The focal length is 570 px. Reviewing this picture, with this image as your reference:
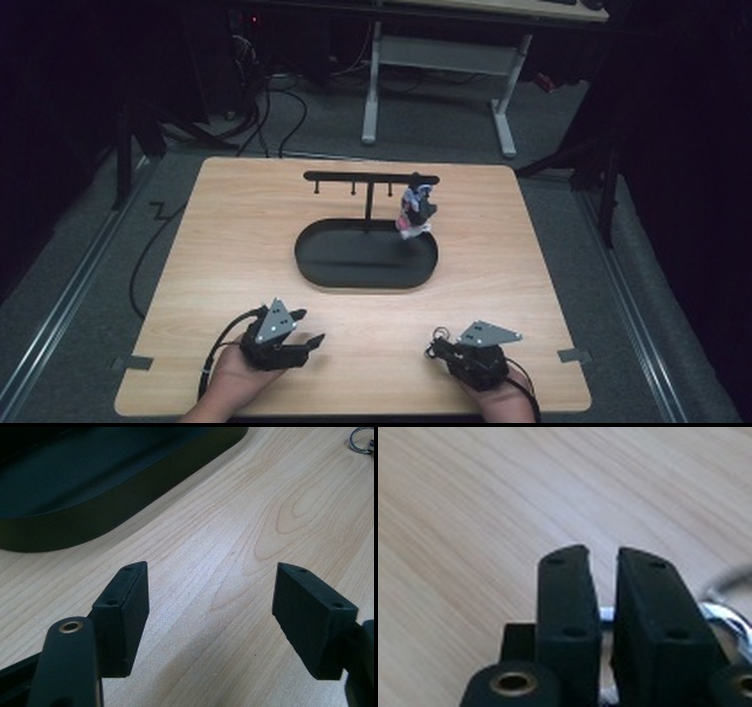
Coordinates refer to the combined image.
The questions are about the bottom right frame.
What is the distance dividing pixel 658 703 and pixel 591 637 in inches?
0.49

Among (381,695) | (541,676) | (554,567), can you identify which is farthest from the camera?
(381,695)

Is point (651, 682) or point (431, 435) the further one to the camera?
point (431, 435)

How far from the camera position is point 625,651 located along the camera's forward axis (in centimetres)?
8.9

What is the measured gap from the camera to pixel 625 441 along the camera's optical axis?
162 millimetres

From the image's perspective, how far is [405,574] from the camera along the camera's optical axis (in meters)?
0.142

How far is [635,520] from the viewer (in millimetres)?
147

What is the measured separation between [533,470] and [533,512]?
1.5 cm

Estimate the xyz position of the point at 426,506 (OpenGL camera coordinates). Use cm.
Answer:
(-3.7, 1.6, -15.3)

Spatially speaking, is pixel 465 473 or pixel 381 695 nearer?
pixel 381 695

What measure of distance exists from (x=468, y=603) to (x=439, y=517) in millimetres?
28

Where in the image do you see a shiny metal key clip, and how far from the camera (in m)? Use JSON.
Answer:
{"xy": [729, 621], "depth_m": 0.129}

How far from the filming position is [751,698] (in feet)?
0.225

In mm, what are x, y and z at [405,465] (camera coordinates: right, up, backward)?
(-46, 29, -162)

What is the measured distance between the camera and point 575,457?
0.524ft

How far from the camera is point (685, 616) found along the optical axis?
0.264ft

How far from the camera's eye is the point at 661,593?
0.087 metres
